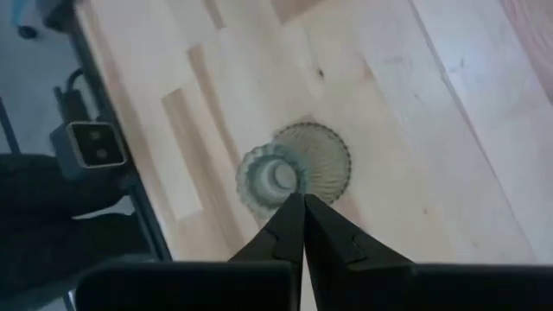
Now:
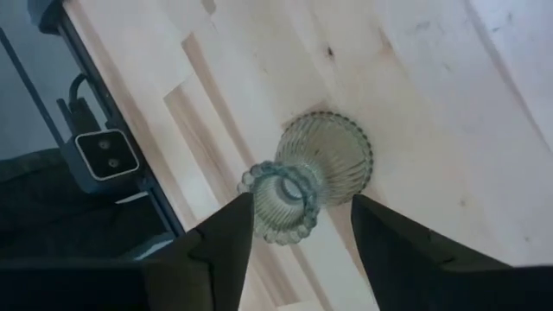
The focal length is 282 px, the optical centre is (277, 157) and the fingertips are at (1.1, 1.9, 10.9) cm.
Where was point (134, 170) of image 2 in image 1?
[119, 164]
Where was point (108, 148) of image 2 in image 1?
[98, 138]
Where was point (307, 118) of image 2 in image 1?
[296, 127]
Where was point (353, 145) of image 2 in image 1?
[336, 152]
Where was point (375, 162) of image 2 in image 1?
[353, 170]
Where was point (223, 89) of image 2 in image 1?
[220, 95]
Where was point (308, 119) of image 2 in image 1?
[297, 128]
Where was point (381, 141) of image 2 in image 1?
[360, 153]
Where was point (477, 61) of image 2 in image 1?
[440, 96]
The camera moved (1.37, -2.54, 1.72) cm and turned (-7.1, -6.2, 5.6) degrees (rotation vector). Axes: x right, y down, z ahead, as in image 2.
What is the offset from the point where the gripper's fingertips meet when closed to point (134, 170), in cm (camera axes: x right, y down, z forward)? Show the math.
In image 1: (119, 164)
Lens distortion: small
Corrected for the turn = (119, 164) rotated by (7.1, 6.2, -5.6) degrees = (156, 143)
Disparity in y = 143 - 170 = -27 px
Pixels from centre = 143 - 157 = -14 px
Depth = (focal length * move down - pixels from centre * move ahead) / disparity = (282 * (-2.54) - (-14) * 1.72) / (-27) = (-716.28 - (-24.08)) / (-27) = -692.2 / (-27) = 25.6 cm
Right of the camera = (x - centre x) * depth / focal length = (134 - 277) * 25.6 / 282 = -13.0 cm
Down from the camera = (y - centre y) * depth / focal length = (170 - 157) * 25.6 / 282 = 1.2 cm
From the fingertips = (right, down, depth) - fingertips = (-13.0, 1.2, 25.6) - (1.1, 1.9, 10.9) = (-14.1, -0.7, 14.7) cm
Is that point where the fingertips would close? no
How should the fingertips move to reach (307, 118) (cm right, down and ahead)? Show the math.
In image 1: (296, 127)
Lens distortion: small
Corrected for the turn = (296, 127) rotated by (7.1, 6.2, -5.6) degrees = (323, 87)
Disparity in y = 87 - 118 = -31 px
Pixels from centre = 87 - 157 = -70 px
Depth = (focal length * move down - pixels from centre * move ahead) / disparity = (282 * (-2.54) - (-70) * 1.72) / (-31) = (-716.28 - (-120.4)) / (-31) = -595.88 / (-31) = 19.2 cm
Right of the camera = (x - centre x) * depth / focal length = (307 - 277) * 19.2 / 282 = 2.0 cm
Down from the camera = (y - centre y) * depth / focal length = (118 - 157) * 19.2 / 282 = -2.7 cm
From the fingertips = (right, down, depth) - fingertips = (2.0, -2.7, 19.2) - (1.1, 1.9, 10.9) = (0.9, -4.6, 8.3) cm
Is that point where the fingertips would close? no
